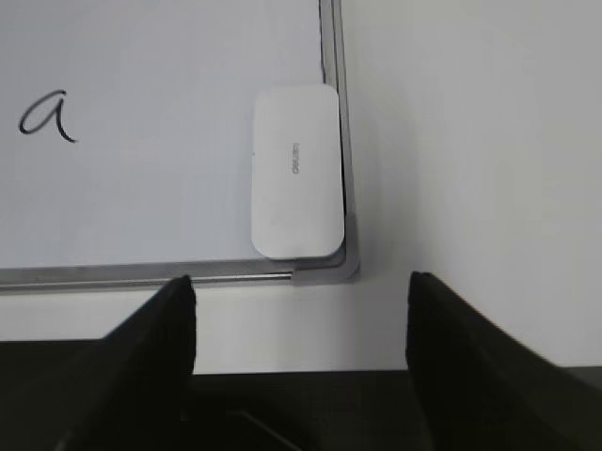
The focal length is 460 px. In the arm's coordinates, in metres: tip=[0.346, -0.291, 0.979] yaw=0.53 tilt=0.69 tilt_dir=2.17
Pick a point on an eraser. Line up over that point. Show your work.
Eraser: at (296, 169)
Where the gripper would land: (311, 322)
Offset right in the picture ≈ -0.009 m
Offset up in the picture ≈ 0.104 m
Picture right, in the arm's axes = (cos(yaw), sin(yaw)) = (cos(0.53), sin(0.53)) = (0.863, 0.506)
Picture up, in the arm's axes = (-sin(yaw), cos(yaw)) = (-0.506, 0.863)
Move = offset right × picture right + offset up × picture up = -0.009 × (0.863, 0.506) + 0.104 × (-0.506, 0.863) = (-0.060, 0.085) m
Target = tip + move = (0.346, -0.291) + (-0.060, 0.085) = (0.286, -0.206) m
Length of the move = √((-0.060)² + 0.085²) = 0.104 m
Lined up to begin with (within 0.02 m)? 0.104 ≥ 0.02, so no
